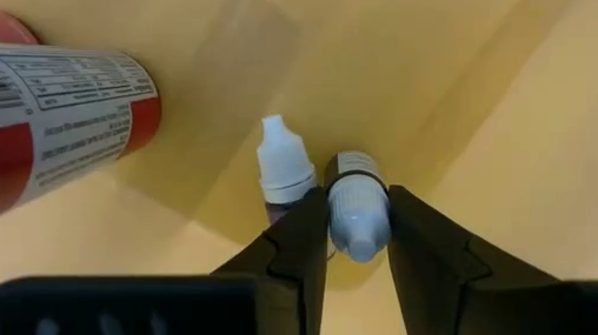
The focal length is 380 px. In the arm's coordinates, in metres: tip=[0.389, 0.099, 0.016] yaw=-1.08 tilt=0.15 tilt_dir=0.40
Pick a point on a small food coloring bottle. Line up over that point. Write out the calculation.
Small food coloring bottle: at (357, 216)
Going straight down, the gripper lands at: (360, 206)
Gap right in the image ≈ -0.003 m
Gap up in the image ≈ 0.005 m (measured parallel to the ground, though from here the point appears below the landing spot)
Image right, in the arm's axes = (cos(yaw), sin(yaw)) = (cos(-1.08), sin(-1.08)) = (0.471, -0.882)
Image up, in the arm's axes = (-sin(yaw), cos(yaw)) = (0.882, 0.471)
Move = gap right × image right + gap up × image up = -0.003 × (0.471, -0.882) + 0.005 × (0.882, 0.471) = (0.003, 0.005) m
Goal = tip + move = (0.389, 0.099) + (0.003, 0.005) = (0.392, 0.104) m
Distance to move = √(0.003² + 0.005²) = 0.006 m
Lined up before the move (within 0.02 m)? 0.006 < 0.02, so yes
